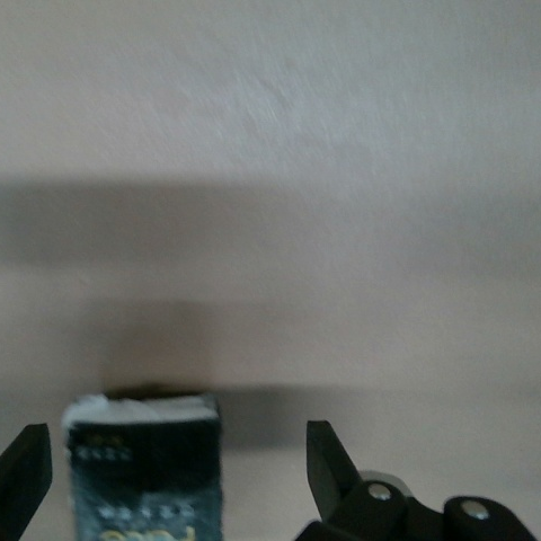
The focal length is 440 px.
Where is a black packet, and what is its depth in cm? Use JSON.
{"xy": [143, 457], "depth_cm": 14.1}
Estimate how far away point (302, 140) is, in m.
0.15
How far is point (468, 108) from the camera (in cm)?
14.5
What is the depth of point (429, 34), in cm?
14.0
